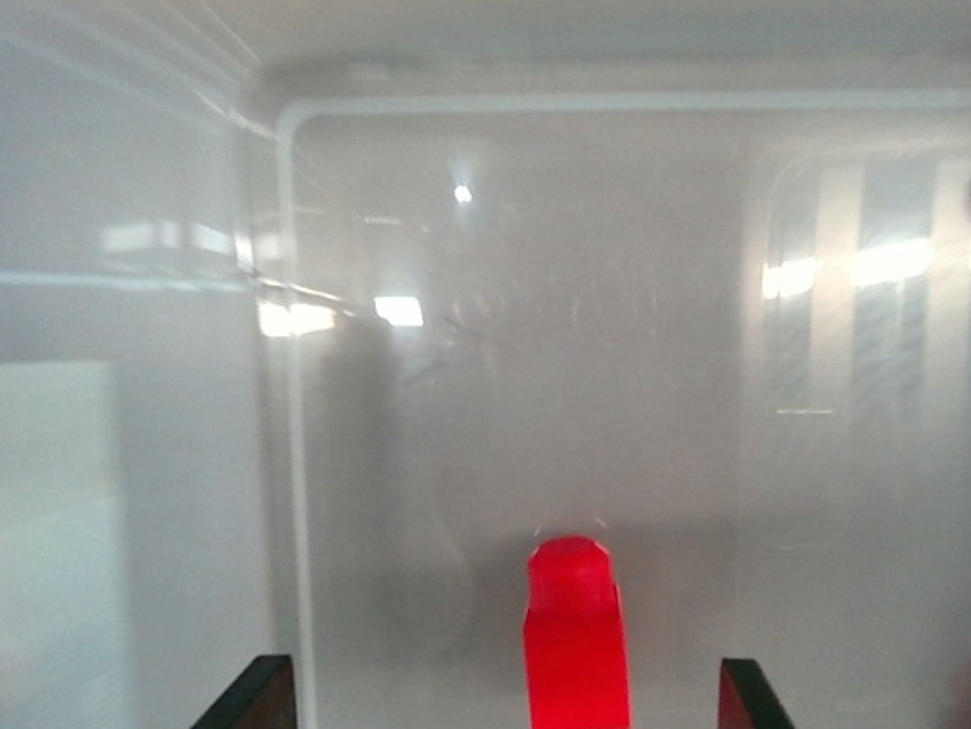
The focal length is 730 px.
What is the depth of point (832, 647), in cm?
24.8
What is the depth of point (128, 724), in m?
0.269
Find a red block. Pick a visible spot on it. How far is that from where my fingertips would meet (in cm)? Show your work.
Where the fingertips would meet: at (506, 702), depth ≈ 16.4 cm
Red block: at (573, 634), depth ≈ 21.7 cm
Ahead = object depth − fingertip depth = 21.7 − 16.4 = 5.3 cm
Right of the fingertips ≈ 1.7 cm
Down from the fingertips ≈ -0.1 cm
Distance = √(ahead² + right² + down²) = √(5.3² + 1.7² + (-0.1)²) = 5.6 cm
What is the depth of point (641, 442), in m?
0.242
